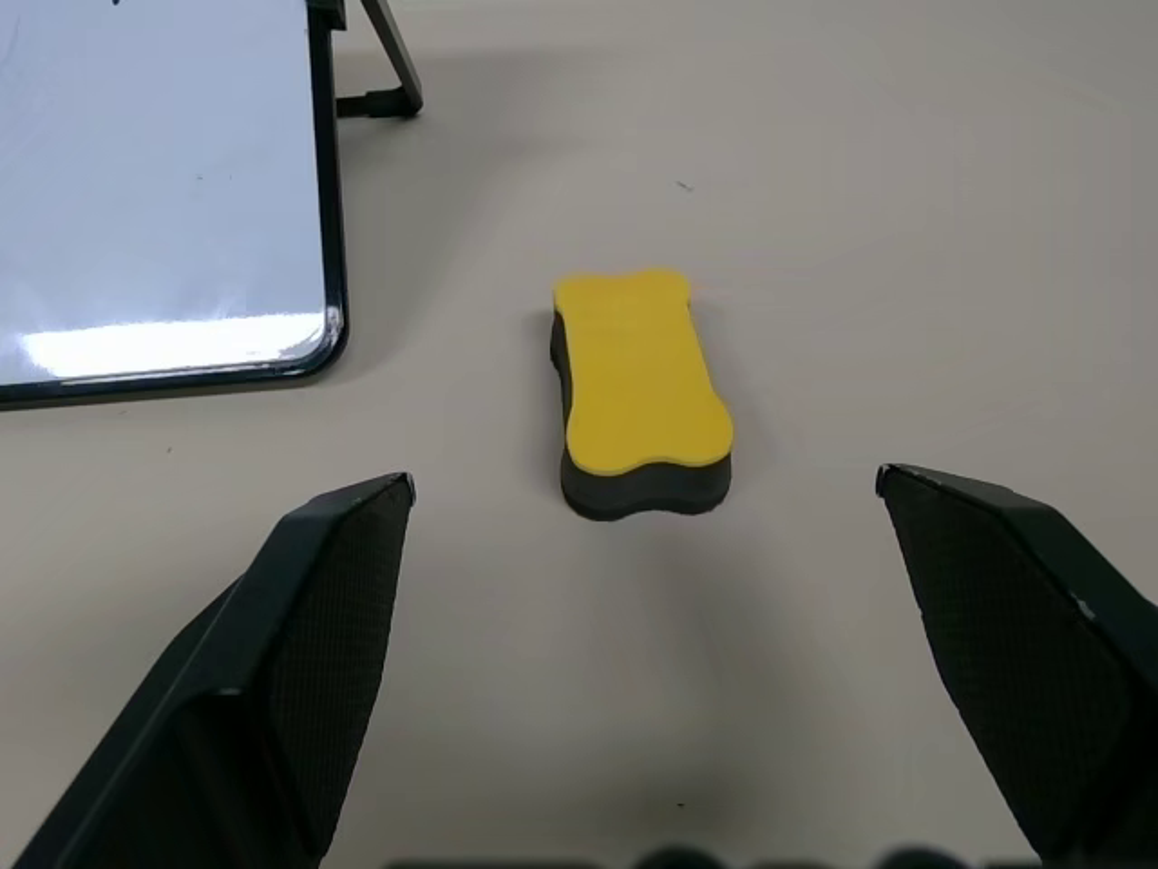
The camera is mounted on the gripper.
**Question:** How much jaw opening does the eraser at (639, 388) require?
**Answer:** 34 mm

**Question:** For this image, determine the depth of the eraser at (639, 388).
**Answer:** 162 mm

